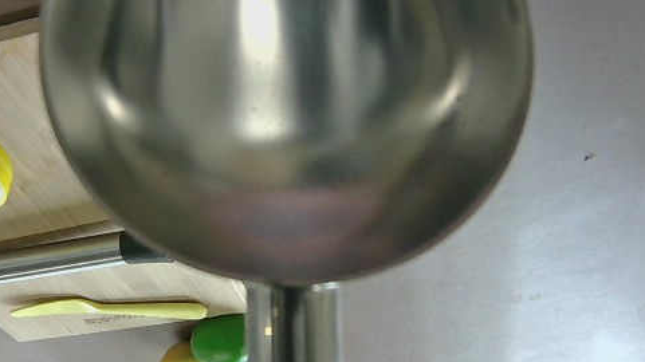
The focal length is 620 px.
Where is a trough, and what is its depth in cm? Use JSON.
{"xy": [284, 52], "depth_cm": 12.2}
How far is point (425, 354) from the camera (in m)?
0.654
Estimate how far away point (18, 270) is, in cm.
46.4
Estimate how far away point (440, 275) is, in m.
0.532
